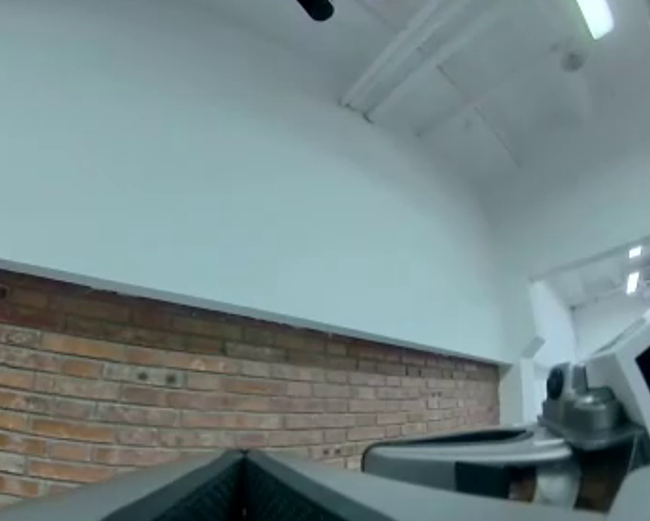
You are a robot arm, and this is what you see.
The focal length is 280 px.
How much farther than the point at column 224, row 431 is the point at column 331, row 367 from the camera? 35.8 cm
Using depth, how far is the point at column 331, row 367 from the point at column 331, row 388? 8.1 cm
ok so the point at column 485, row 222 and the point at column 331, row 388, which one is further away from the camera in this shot the point at column 485, row 222
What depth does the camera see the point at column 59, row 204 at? 53.4 cm
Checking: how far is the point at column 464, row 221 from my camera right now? 225.9 cm
